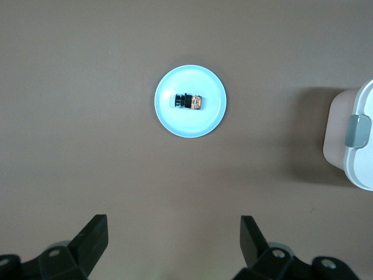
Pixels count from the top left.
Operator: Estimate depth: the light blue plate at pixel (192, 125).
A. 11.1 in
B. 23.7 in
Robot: B
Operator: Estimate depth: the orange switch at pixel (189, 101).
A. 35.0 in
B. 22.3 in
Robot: B
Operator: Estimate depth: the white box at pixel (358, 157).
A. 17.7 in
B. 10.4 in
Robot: A
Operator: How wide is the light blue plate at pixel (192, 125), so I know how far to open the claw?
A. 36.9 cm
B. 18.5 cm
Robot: B
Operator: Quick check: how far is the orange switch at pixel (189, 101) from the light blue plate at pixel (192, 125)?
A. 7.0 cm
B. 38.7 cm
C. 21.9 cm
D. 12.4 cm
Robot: A
